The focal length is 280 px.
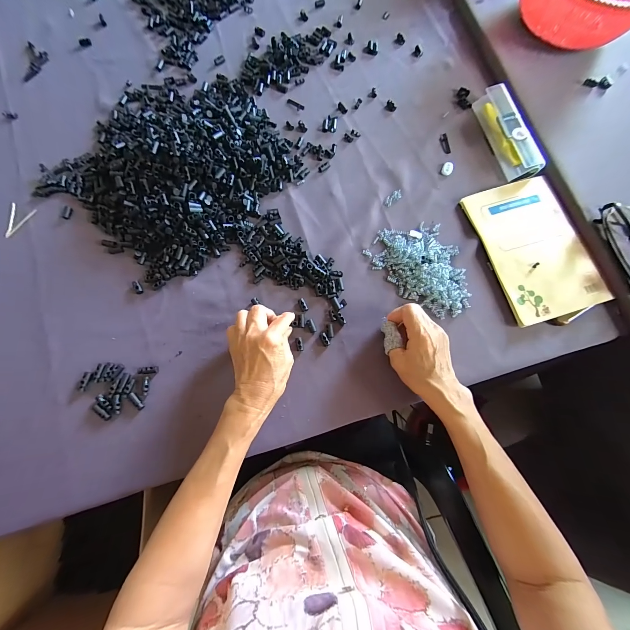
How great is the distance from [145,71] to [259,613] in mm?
758

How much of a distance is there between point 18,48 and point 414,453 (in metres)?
0.972

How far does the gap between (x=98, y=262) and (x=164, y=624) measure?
0.426 m

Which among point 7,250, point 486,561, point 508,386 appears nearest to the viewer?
point 486,561

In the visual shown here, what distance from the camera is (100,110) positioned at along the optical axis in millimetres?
477

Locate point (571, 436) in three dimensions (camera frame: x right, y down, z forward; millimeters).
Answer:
(495, 234, 543)

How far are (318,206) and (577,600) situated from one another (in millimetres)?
509

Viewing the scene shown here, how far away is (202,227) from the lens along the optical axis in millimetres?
397

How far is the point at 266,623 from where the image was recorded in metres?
0.210

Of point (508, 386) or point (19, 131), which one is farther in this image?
point (508, 386)

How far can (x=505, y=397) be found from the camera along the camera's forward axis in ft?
2.370

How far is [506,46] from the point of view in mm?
506

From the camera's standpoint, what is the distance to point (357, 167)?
451mm

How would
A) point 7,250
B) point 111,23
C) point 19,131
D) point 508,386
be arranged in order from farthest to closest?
1. point 508,386
2. point 111,23
3. point 19,131
4. point 7,250

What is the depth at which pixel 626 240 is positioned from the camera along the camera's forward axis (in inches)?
15.19

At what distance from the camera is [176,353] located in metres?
0.382

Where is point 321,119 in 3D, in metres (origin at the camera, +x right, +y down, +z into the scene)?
(0.011, -0.327, 0.471)

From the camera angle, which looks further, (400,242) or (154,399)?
(400,242)

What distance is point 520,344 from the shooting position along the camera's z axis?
393 mm

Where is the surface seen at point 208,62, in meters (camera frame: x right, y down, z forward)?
(-0.190, -0.448, 0.500)

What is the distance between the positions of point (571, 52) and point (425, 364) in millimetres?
641

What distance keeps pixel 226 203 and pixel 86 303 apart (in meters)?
0.248

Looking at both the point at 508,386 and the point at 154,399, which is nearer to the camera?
the point at 154,399
